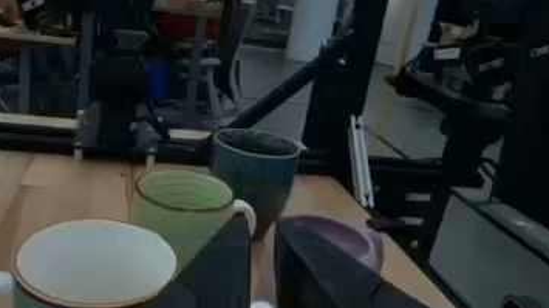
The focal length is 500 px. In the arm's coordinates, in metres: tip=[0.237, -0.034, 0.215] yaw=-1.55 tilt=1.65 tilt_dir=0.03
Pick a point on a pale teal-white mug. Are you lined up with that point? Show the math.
Pale teal-white mug: pixel (93, 266)
Spot straight below the gripper: below the image
Error right in the image ≈ -0.069 m
Error up in the image ≈ 0.152 m
Image right, in the arm's axes = (cos(yaw), sin(yaw)) = (cos(-1.55), sin(-1.55)) = (0.021, -1.000)
Image up, in the arm's axes = (-sin(yaw), cos(yaw)) = (1.000, 0.021)
Move = error right × image right + error up × image up = -0.069 × (0.021, -1.000) + 0.152 × (1.000, 0.021) = (0.151, 0.072) m
New position = tip + move = (0.237, -0.034) + (0.151, 0.072) = (0.388, 0.038) m
Length of the move = √(0.151² + 0.072²) = 0.167 m
Lined up (within 0.02 m)? 0.167 ≥ 0.02, so no
